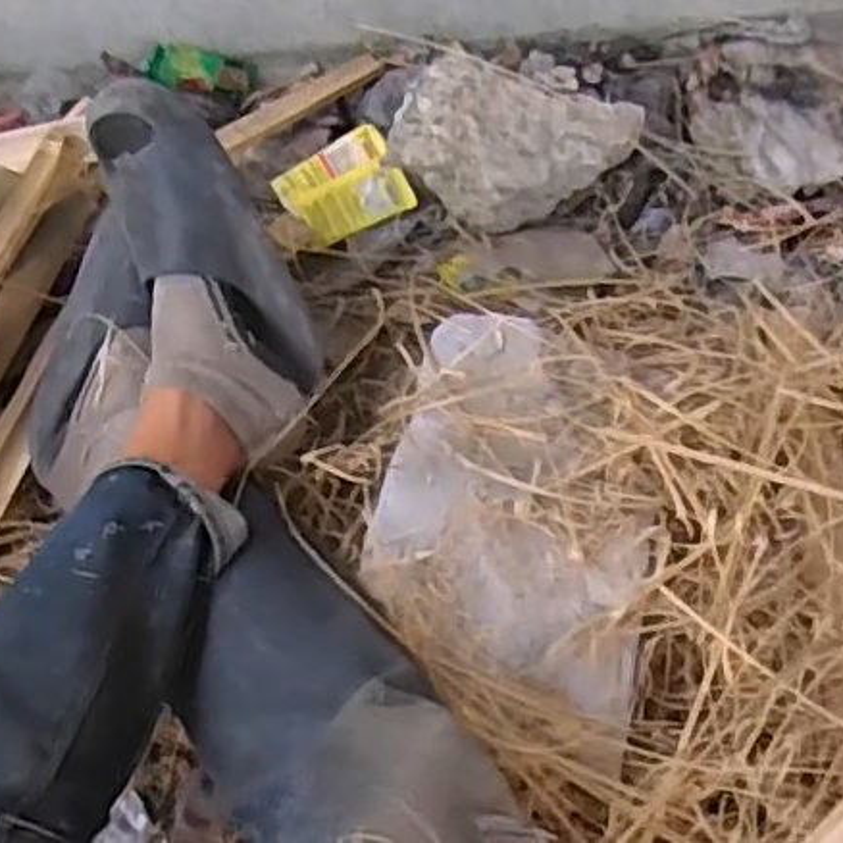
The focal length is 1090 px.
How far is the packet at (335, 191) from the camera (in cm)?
111.6
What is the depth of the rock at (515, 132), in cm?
109.5
